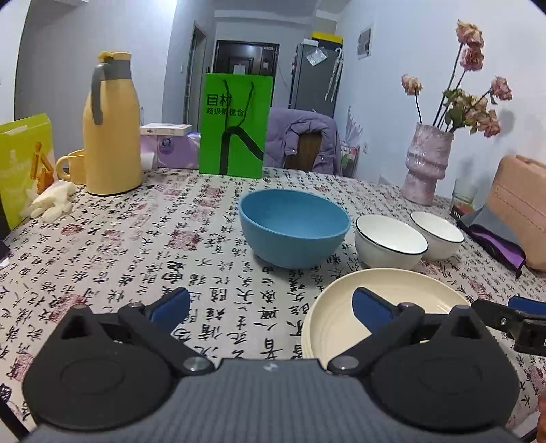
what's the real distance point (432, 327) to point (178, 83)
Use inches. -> 138.4 inches
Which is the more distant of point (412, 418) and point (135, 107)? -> point (135, 107)
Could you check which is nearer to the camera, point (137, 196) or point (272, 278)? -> point (272, 278)
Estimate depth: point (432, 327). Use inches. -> 3.1 inches
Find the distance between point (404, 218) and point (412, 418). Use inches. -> 23.6 inches
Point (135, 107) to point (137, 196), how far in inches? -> 7.8 inches
